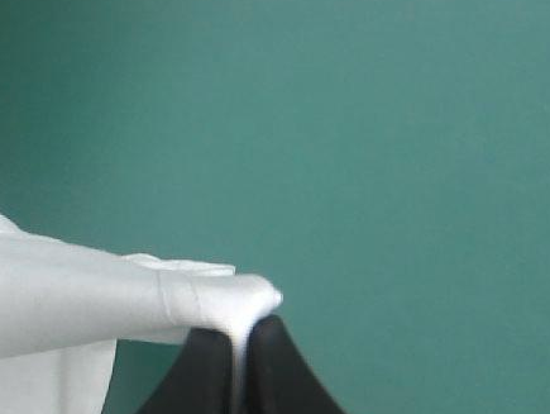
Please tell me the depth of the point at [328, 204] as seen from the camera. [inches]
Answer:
14.3 inches
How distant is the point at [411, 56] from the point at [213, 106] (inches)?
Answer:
5.2 inches
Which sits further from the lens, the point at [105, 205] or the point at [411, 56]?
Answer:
the point at [411, 56]
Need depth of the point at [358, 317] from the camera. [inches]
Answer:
13.8 inches
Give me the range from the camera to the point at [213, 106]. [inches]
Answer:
14.4 inches
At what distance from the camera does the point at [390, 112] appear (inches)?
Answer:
15.3 inches
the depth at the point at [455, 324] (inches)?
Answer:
14.1 inches
